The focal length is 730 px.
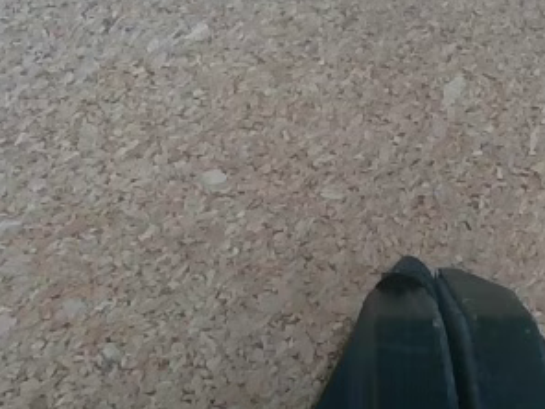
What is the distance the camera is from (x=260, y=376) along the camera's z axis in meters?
0.096

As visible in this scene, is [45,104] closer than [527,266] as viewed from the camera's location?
No

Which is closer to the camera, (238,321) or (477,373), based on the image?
(477,373)

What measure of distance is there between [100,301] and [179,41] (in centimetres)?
5.4

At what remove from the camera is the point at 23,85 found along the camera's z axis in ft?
0.426

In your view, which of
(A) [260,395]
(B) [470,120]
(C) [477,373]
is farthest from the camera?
(B) [470,120]

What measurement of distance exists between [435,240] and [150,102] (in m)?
0.054

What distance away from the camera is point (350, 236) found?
0.356 ft

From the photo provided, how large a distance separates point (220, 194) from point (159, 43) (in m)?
0.037

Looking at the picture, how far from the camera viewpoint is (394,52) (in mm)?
133

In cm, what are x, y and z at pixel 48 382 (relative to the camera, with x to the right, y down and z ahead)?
(-2.9, 2.3, 9.7)

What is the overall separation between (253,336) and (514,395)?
0.133 feet

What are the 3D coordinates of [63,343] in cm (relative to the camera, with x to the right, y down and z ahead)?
(-2.7, 1.9, 10.0)

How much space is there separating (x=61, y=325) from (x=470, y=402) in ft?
0.190

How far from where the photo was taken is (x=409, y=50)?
0.438 ft

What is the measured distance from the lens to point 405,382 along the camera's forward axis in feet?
0.246

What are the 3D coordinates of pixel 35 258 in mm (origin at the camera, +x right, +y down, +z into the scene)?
(-33, 8, 108)

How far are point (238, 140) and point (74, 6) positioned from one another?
4.7 cm

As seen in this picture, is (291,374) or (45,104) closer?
(291,374)

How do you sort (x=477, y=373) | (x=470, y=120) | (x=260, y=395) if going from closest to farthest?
(x=477, y=373) → (x=260, y=395) → (x=470, y=120)

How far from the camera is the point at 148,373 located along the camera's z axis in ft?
0.318

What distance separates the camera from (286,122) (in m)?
0.123

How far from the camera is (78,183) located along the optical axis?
0.382 ft
